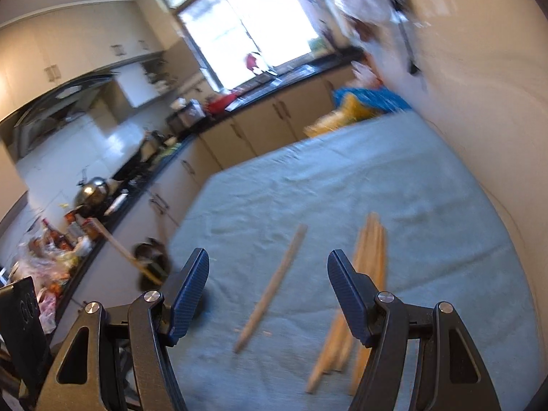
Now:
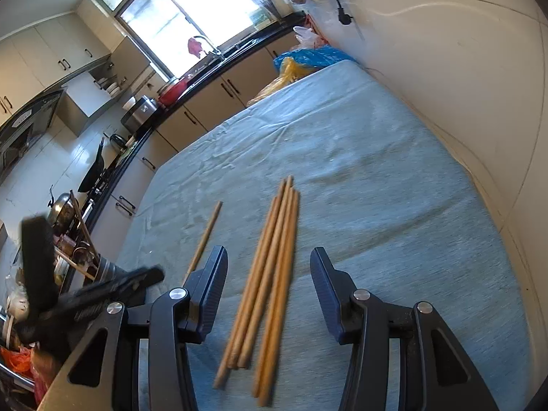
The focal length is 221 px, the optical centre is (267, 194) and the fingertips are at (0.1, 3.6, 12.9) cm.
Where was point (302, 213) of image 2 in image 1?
[389, 244]
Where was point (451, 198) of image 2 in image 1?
[496, 246]
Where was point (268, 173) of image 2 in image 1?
[353, 206]
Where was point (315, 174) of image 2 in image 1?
[397, 214]
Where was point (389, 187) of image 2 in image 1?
[455, 232]
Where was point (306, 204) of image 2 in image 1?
[392, 237]
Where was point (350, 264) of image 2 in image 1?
[430, 287]
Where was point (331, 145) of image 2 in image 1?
[408, 191]
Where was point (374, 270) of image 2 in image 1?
[446, 291]
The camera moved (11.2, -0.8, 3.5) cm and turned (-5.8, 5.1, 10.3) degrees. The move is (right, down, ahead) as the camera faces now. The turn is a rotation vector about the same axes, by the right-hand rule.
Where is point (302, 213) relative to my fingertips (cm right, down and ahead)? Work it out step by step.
Same point in image 1: (389, 244)
Lens distortion: too large to triangulate
Depth by eye ≈ 25.0 cm
Right of the camera = (x - centre x) × depth / focal length = (302 - 267) × 25.0 / 221 = 4.0 cm
Down from the camera = (y - centre y) × depth / focal length = (213 - 194) × 25.0 / 221 = 2.1 cm
Offset = (right, down, depth) - fingertips = (4.0, 2.1, 25.0) - (0.1, 3.6, 12.9) = (3.9, -1.5, 12.1) cm
Between the fingers? no
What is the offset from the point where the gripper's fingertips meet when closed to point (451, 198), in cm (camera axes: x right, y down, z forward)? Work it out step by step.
Same point in image 1: (496, 246)
Lens distortion: too large to triangulate
Depth by eye ≈ 15.1 cm
Right of the camera ≈ 16.9 cm
Down from the camera ≈ 0.4 cm
Offset = (right, down, depth) - fingertips = (16.9, 0.4, 15.1) - (0.1, 3.6, 12.9) = (16.8, -3.2, 2.2) cm
Between the fingers? no
